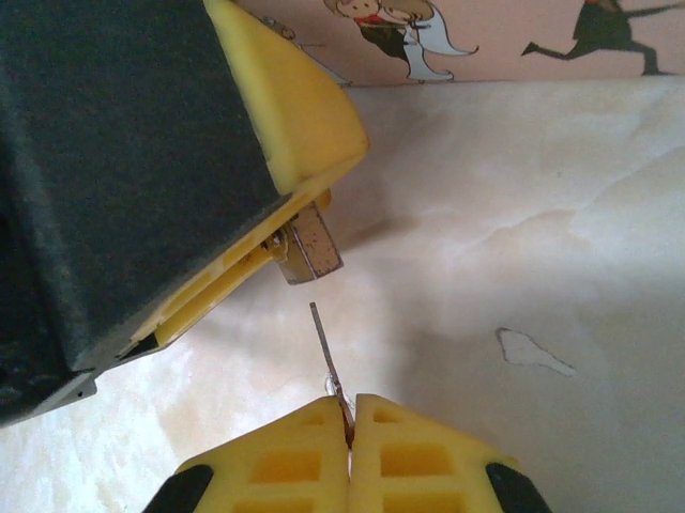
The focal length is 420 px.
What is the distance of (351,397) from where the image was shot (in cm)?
11.4

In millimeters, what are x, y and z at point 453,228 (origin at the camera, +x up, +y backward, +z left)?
(8, -105, -28)

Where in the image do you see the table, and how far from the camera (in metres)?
[558,215], 0.090 metres

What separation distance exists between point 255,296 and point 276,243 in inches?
2.14

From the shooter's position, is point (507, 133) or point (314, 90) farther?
point (507, 133)

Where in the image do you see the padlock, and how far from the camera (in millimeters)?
(310, 249), 95 millimeters

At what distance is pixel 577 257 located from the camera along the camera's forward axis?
0.086 metres

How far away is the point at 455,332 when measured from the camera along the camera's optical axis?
0.100 m

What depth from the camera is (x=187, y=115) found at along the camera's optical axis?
0.197 ft

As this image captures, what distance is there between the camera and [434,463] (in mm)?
70

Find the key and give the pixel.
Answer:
(324, 342)

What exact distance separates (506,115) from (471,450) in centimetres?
7.7

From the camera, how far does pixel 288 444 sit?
0.233ft

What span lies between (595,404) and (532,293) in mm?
24

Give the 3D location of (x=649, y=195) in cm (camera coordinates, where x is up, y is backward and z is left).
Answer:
(1.3, -8.0, -5.9)

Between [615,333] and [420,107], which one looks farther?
[420,107]

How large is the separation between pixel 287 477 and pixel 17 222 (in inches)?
2.18

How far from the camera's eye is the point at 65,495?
21.1 cm

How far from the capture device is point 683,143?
0.079m

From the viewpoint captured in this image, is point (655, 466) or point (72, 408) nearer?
point (655, 466)
